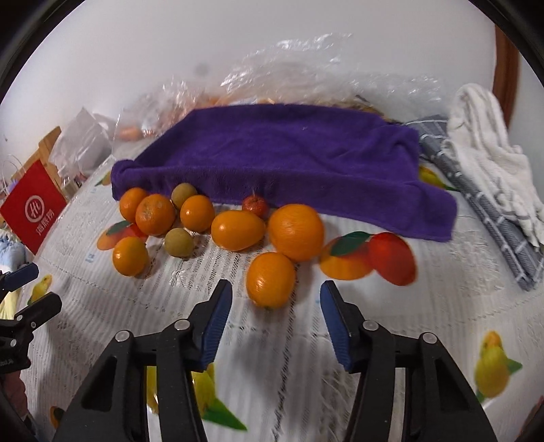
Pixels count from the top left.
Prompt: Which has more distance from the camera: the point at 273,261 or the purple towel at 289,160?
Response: purple towel at 289,160

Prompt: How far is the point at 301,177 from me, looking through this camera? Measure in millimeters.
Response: 169

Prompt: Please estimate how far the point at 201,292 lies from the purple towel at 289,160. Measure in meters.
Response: 0.175

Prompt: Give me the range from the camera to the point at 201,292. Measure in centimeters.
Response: 14.3

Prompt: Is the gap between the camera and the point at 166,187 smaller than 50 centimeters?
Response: yes

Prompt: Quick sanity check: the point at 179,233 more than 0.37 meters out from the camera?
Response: no

